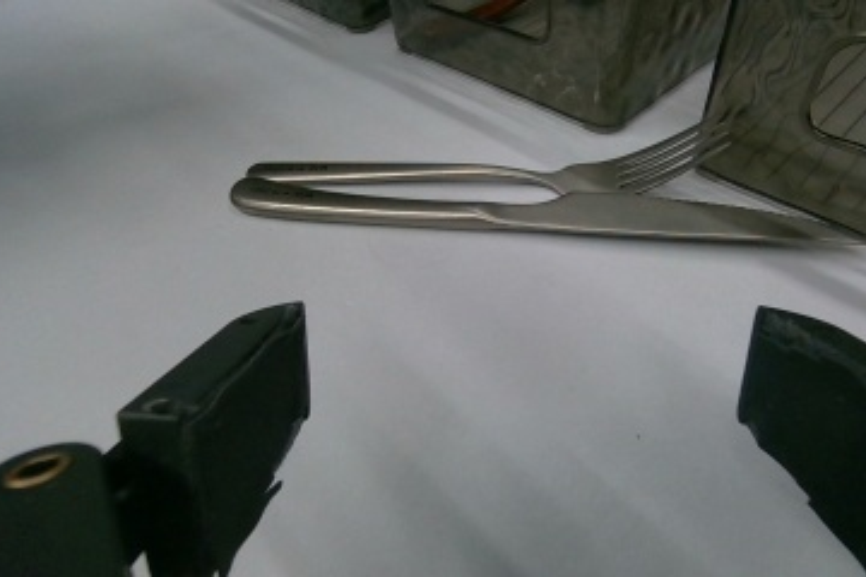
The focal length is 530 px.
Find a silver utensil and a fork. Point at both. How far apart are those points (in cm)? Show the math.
Silver utensil: at (614, 212), depth ≈ 18.5 cm
Fork: at (631, 174), depth ≈ 19.9 cm
Offset in the image plane ≈ 2.0 cm
Depth offset = 19.9 - 18.5 = 1.4 cm
Total distance = √(offset in the image plane² + depth offset²) = √(2.0² + 1.4²) = 2.4 cm
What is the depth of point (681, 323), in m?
0.15
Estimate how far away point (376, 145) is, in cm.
23.6
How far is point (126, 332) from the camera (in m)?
0.18
